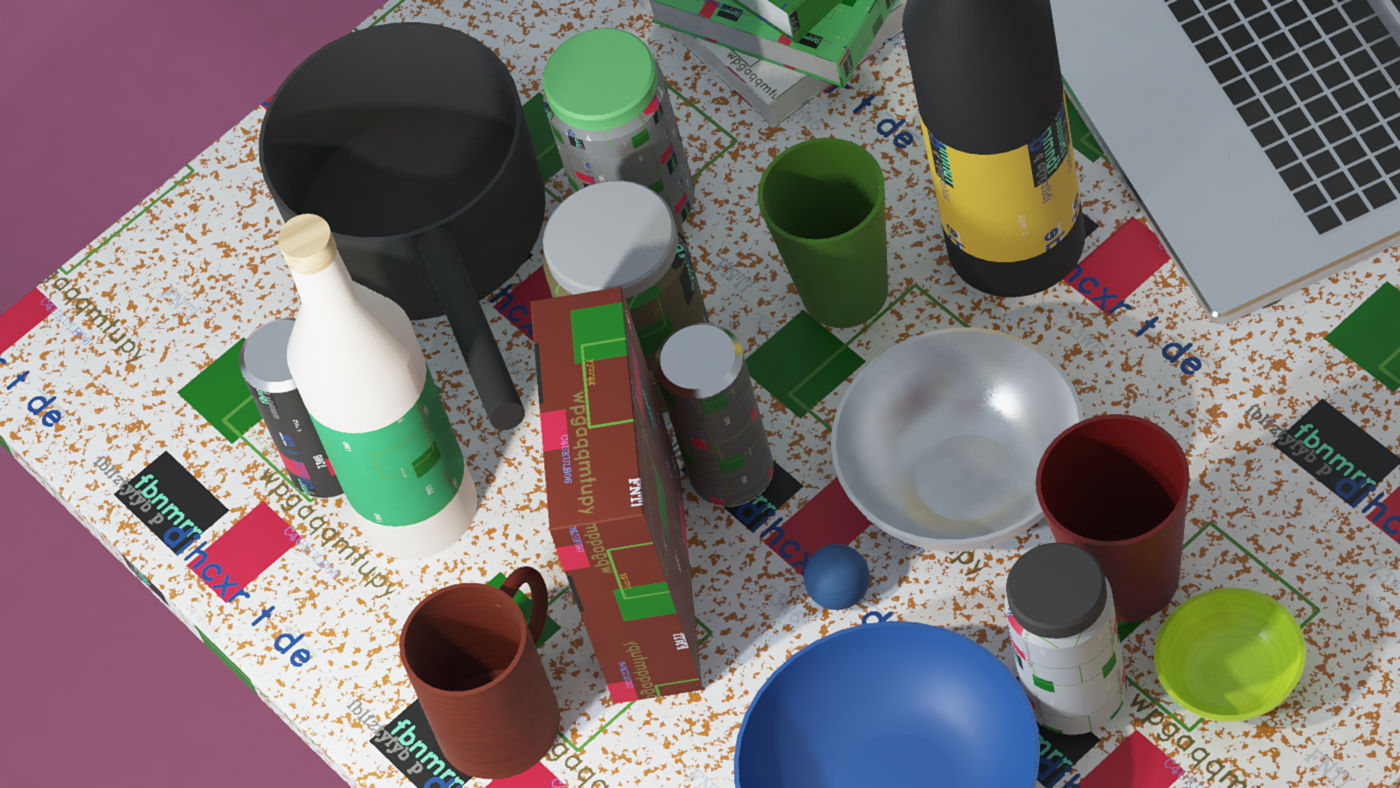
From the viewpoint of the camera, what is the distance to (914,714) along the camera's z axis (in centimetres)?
256.8

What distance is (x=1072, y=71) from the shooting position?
2.790 metres

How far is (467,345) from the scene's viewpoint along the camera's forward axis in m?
2.629

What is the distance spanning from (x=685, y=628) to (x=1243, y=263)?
428 millimetres

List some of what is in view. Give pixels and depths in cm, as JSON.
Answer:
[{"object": "box", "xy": [615, 495], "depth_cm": 244.2}, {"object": "jar", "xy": [616, 117], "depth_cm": 266.9}]

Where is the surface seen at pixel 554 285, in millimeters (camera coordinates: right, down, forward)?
(-88, -65, 2626)

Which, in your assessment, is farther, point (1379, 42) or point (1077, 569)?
point (1379, 42)

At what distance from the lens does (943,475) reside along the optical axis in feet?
8.708

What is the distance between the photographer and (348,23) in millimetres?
3863

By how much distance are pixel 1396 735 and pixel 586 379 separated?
0.512 metres

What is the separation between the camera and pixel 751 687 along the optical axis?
2.602 meters

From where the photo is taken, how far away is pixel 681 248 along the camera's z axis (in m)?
2.625

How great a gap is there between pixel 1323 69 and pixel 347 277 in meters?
0.669

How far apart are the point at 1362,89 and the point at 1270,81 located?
58 mm

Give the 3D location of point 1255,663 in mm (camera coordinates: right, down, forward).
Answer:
(326, 158, 2552)

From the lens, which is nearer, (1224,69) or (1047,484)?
(1047,484)

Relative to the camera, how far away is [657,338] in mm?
2643

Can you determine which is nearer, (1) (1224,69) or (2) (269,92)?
(1) (1224,69)
